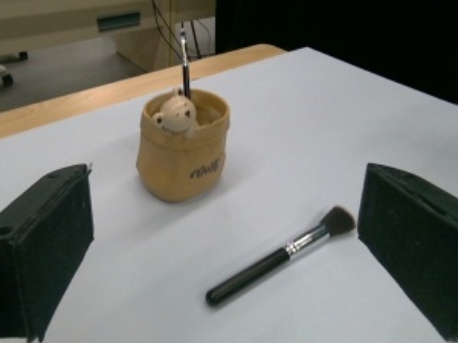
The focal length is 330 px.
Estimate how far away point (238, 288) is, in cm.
23.4
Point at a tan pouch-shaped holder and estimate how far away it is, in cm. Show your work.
Pixel: (180, 160)
Endpoints: (141, 141), (223, 149)
Size in the image = sqrt((223 - 141)**2 + (149 - 141)**2) = 82 px
Actual size ~ 7.3 cm
Depth = focal length * actual size / size in the image = 330 * 7.3 / 82 = 29.4 cm
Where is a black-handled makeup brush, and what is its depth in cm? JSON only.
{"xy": [338, 221], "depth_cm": 27.8}
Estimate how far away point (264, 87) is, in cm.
49.9
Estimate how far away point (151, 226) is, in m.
0.283
